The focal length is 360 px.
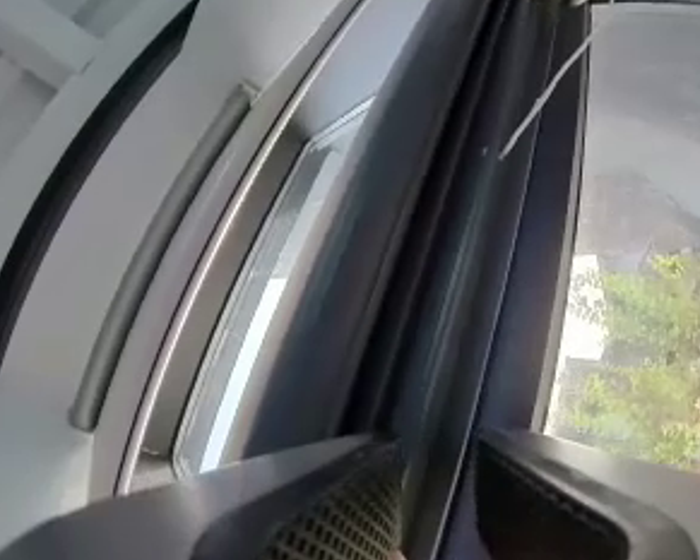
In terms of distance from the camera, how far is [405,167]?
0.132 metres

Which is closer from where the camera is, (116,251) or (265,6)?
(265,6)

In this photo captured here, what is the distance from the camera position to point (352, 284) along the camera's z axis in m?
0.124

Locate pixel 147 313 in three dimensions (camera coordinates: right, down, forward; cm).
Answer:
(-37.4, 6.4, 67.0)

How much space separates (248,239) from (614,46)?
2.333ft

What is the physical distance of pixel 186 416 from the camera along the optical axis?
2.260ft

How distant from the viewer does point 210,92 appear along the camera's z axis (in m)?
0.763

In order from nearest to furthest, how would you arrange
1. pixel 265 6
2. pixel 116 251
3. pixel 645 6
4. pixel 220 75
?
pixel 645 6 → pixel 265 6 → pixel 116 251 → pixel 220 75

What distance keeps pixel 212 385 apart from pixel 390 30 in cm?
68.6

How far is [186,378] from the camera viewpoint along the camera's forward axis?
2.287 ft

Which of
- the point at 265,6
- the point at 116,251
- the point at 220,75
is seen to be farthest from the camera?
the point at 220,75

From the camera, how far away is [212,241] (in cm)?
21.6

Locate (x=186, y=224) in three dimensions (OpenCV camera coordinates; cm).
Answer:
(-32.4, -10.4, 72.0)

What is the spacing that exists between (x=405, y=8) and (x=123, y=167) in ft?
1.969

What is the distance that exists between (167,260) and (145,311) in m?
0.101

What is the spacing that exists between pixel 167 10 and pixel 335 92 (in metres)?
0.581

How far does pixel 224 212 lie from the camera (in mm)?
221

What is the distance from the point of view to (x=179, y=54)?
73.3 centimetres

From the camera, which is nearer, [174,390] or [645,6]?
[645,6]

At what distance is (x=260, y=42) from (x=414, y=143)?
681 millimetres

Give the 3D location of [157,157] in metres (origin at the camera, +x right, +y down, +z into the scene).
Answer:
(-0.401, -0.239, 0.717)

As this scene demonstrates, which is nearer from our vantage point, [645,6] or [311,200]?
[645,6]

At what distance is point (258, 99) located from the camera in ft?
2.585
